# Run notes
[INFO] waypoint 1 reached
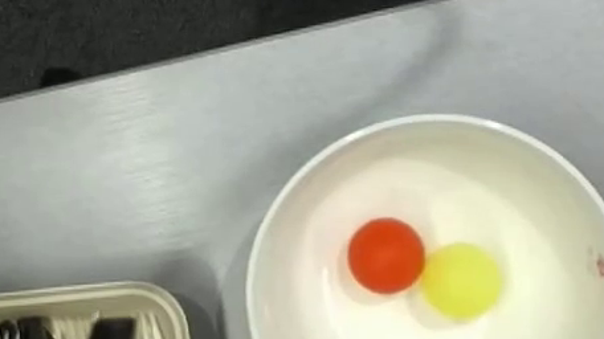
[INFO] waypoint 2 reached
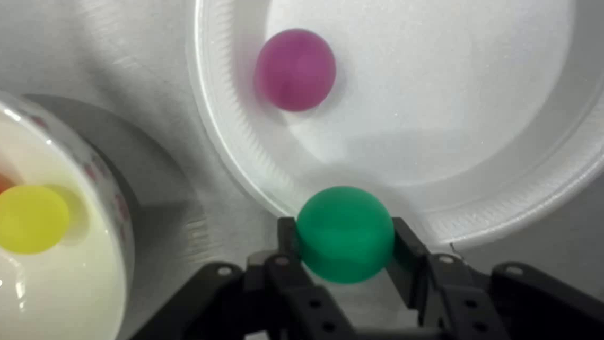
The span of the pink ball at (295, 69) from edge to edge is 41 millimetres.
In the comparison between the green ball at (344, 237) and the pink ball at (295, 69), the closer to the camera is the green ball.
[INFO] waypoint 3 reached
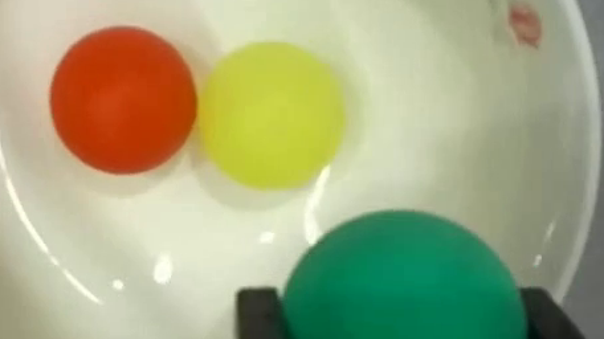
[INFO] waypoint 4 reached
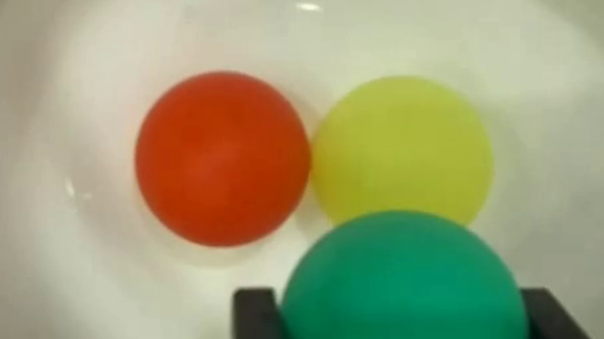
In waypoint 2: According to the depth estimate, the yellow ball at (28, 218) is 211 millimetres from the camera.
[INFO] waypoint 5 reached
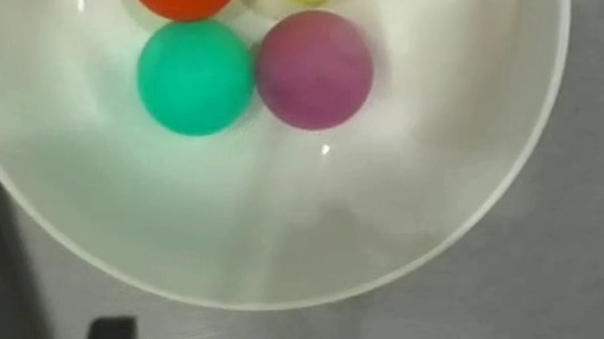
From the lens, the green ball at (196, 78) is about 319 millimetres away.
